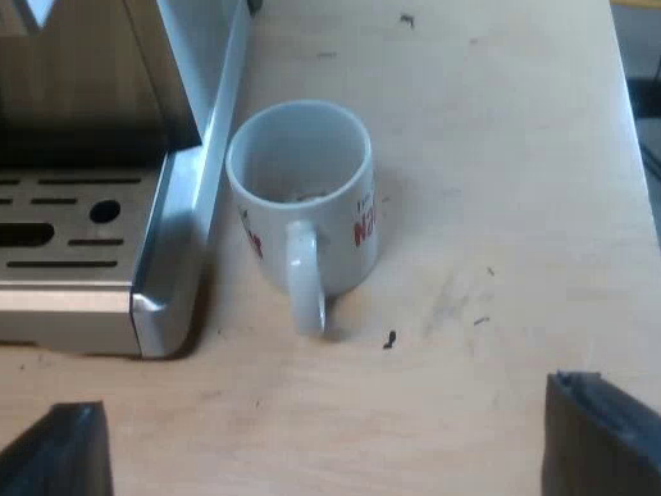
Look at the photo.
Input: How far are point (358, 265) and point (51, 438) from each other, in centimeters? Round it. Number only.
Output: 39
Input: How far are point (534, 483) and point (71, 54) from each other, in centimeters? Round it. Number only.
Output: 35
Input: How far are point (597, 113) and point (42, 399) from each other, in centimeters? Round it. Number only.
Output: 42
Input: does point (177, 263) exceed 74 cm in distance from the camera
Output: nope
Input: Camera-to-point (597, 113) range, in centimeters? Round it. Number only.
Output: 56
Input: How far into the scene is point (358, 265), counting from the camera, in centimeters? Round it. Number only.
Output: 48
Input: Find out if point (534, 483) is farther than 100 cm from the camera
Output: nope
